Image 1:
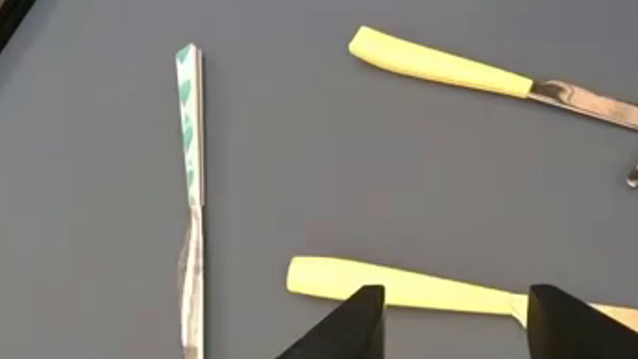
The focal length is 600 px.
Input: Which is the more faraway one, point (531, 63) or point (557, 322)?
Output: point (531, 63)
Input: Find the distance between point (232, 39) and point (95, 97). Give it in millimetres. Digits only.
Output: 99
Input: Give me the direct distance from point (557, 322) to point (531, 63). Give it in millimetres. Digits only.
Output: 269
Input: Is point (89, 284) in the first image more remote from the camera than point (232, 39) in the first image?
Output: No.
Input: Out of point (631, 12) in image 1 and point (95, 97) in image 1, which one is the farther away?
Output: point (95, 97) in image 1
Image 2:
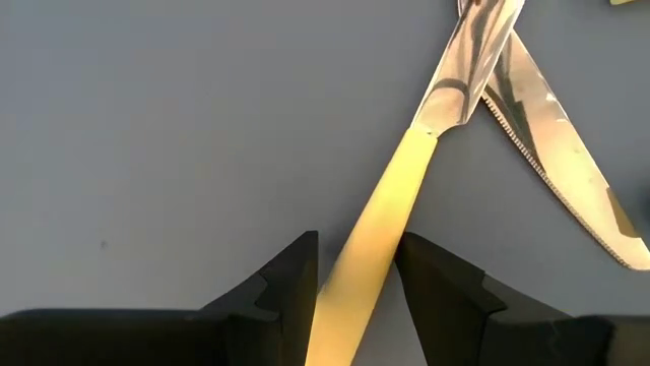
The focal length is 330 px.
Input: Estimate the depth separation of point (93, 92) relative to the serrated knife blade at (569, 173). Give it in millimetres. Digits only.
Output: 22
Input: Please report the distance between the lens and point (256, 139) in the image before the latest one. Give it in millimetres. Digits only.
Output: 360
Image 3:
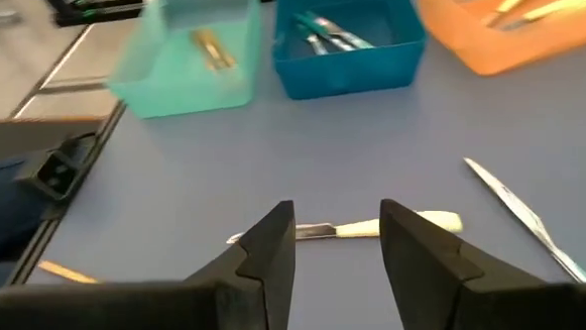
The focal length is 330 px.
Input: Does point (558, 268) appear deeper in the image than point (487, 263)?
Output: Yes.
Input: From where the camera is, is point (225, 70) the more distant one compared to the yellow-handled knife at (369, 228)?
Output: Yes.
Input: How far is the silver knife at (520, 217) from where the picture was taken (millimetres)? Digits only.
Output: 283
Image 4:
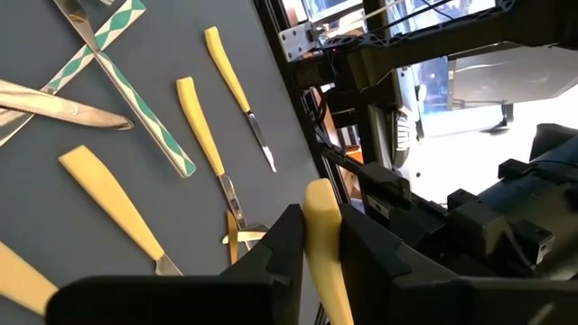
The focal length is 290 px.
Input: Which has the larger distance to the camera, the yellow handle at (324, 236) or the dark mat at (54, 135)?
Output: dark mat
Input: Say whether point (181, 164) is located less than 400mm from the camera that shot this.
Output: Yes.
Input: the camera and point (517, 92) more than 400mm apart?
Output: Yes.
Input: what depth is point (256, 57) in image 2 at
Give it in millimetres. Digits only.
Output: 111
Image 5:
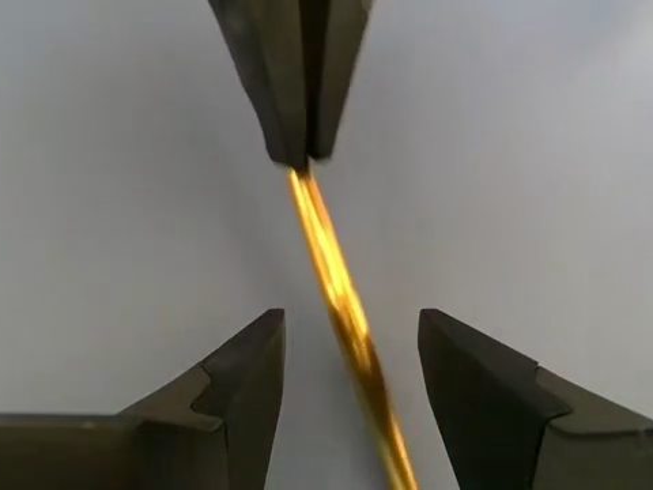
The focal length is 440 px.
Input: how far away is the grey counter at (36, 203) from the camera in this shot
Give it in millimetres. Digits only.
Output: 123
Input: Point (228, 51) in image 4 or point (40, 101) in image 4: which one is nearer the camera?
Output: point (40, 101) in image 4
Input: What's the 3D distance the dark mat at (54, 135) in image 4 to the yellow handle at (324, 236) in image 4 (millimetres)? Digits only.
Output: 207
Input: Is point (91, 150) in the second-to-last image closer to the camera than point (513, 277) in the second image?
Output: No.
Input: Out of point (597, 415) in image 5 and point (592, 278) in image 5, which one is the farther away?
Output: point (592, 278) in image 5
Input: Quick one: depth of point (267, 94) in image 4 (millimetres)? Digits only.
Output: 460
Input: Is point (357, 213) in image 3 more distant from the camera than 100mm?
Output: Yes.
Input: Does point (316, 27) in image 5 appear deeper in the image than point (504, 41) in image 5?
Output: No.
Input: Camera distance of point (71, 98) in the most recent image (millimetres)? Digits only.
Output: 143
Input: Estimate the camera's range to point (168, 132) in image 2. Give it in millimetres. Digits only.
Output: 115
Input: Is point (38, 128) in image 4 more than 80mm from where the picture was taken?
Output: Yes.
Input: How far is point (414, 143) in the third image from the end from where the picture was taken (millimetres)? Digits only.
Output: 359
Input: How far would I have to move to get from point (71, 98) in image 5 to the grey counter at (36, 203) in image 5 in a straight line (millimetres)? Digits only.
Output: 42
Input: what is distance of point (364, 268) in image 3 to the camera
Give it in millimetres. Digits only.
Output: 285
